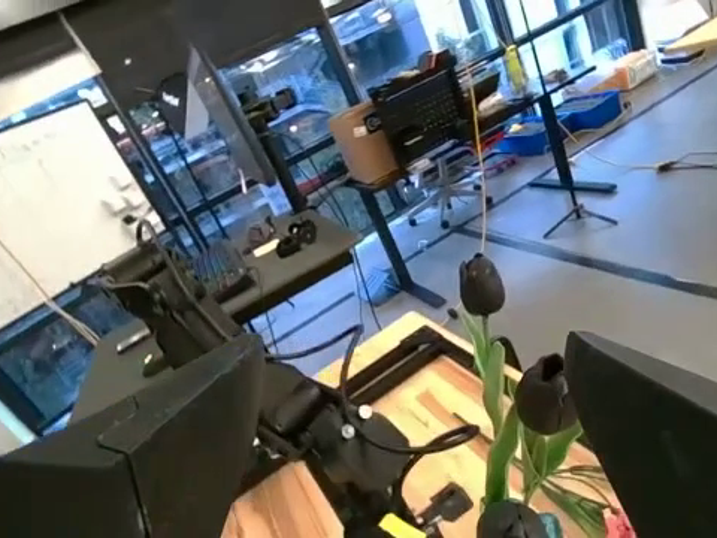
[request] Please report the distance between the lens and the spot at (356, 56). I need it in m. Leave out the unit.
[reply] 3.743
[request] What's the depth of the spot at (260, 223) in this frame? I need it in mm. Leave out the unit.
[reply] 1460
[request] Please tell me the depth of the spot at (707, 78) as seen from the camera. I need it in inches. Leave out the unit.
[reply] 152.1
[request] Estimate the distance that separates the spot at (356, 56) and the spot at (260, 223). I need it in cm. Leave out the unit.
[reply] 275.2
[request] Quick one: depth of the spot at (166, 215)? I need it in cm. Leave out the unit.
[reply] 319.4
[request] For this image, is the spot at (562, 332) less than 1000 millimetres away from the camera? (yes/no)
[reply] No
